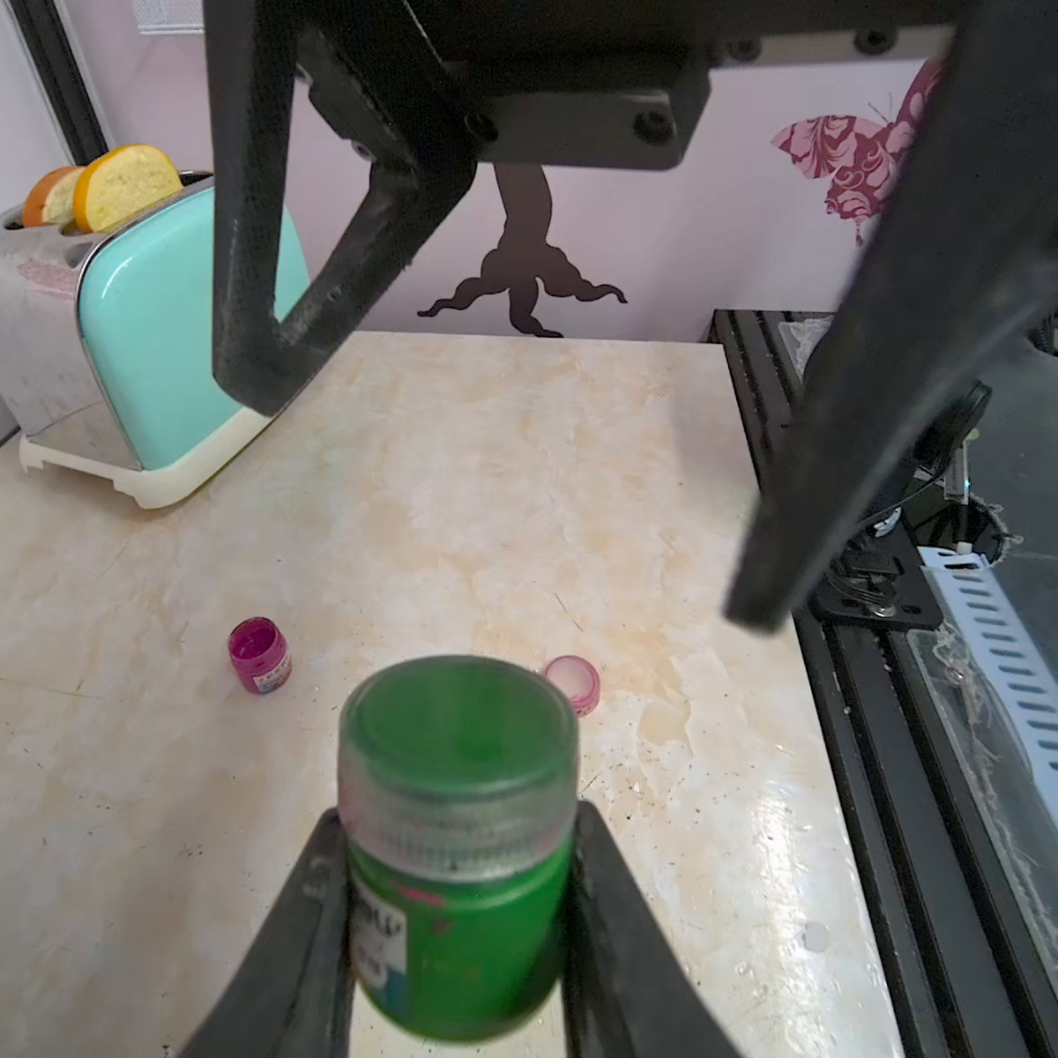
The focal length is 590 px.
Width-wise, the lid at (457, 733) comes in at 31 mm.
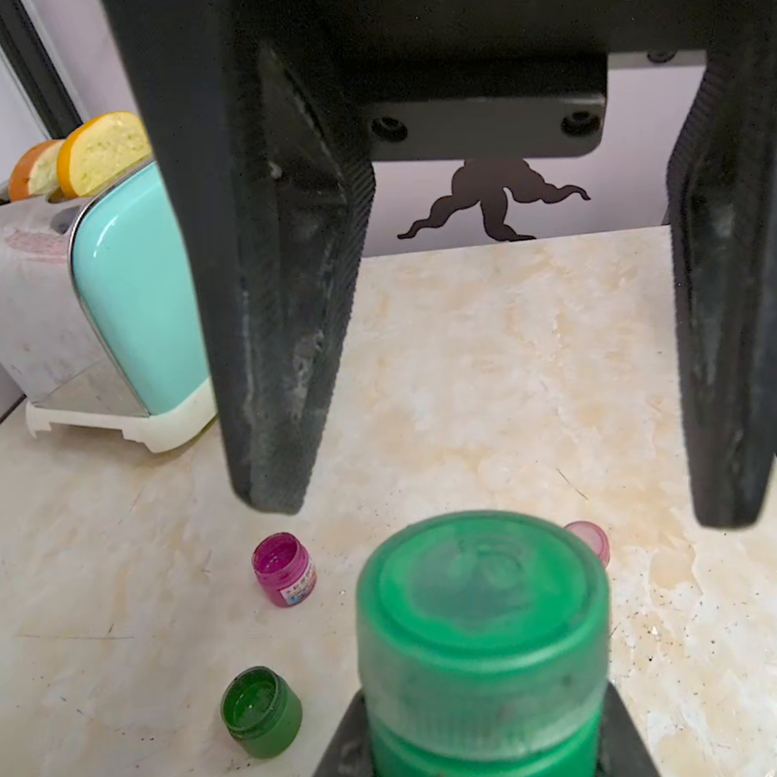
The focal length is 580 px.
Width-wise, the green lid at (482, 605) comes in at 30 mm.
